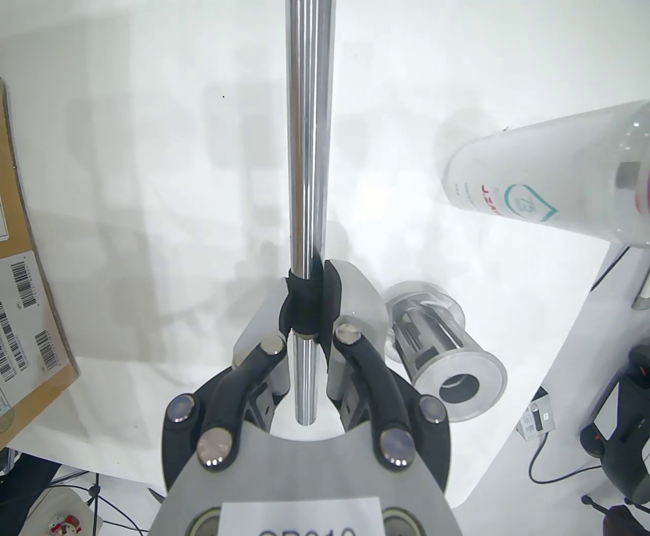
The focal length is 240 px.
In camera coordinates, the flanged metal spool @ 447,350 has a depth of 0.116 metres.
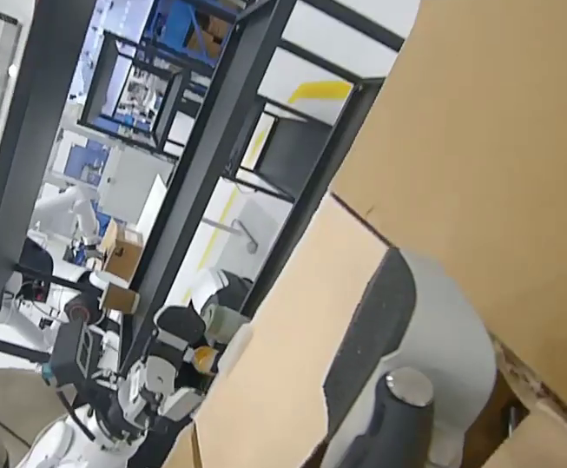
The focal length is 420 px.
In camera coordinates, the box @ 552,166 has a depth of 0.150 metres.
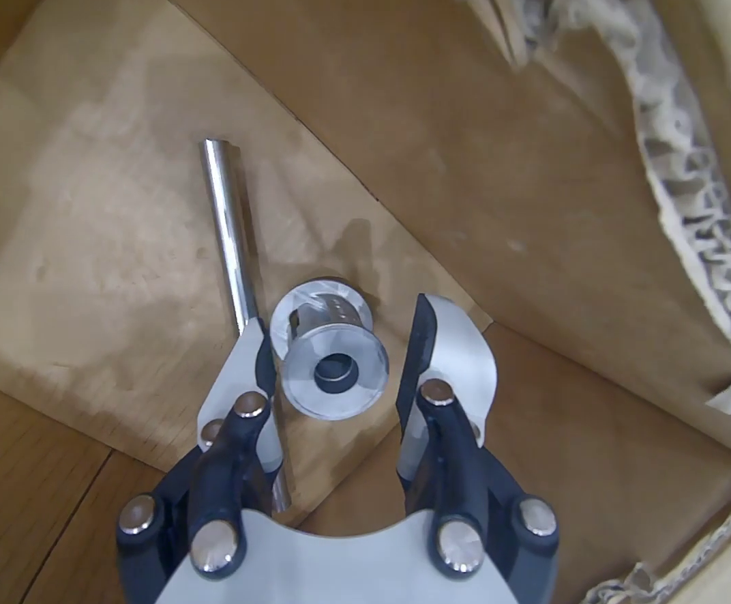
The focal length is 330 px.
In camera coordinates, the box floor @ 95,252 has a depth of 0.159 metres.
